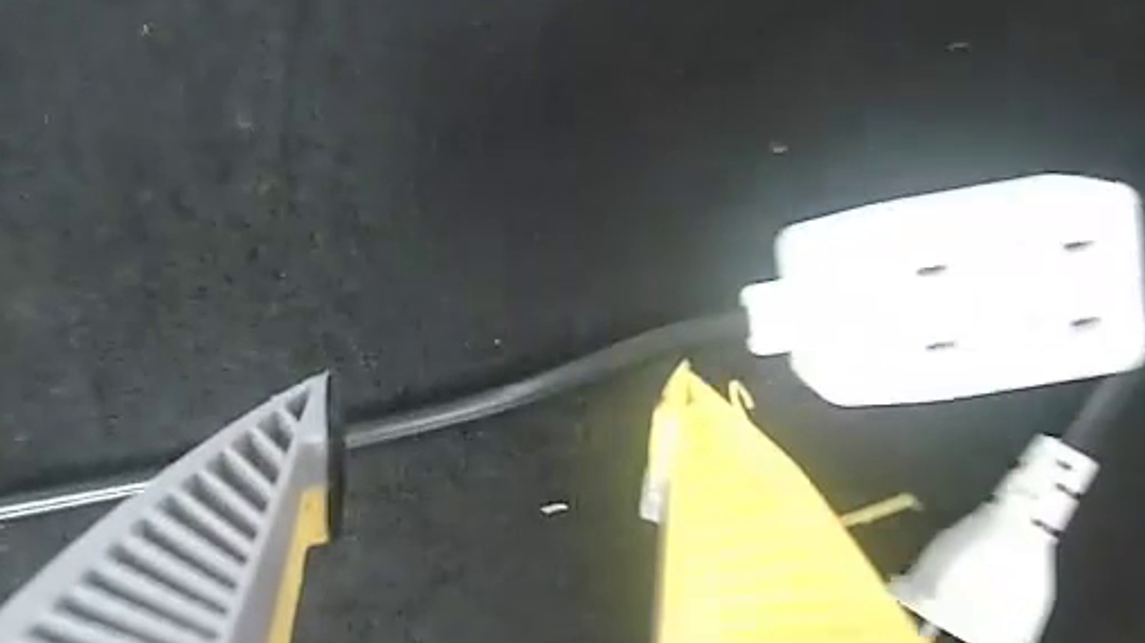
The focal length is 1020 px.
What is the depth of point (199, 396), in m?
0.173
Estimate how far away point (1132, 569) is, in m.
0.179
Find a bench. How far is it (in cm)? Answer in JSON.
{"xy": [88, 7], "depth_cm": 16.4}
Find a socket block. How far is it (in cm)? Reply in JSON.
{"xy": [952, 288], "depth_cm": 14.6}
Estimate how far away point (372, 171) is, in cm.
16.8
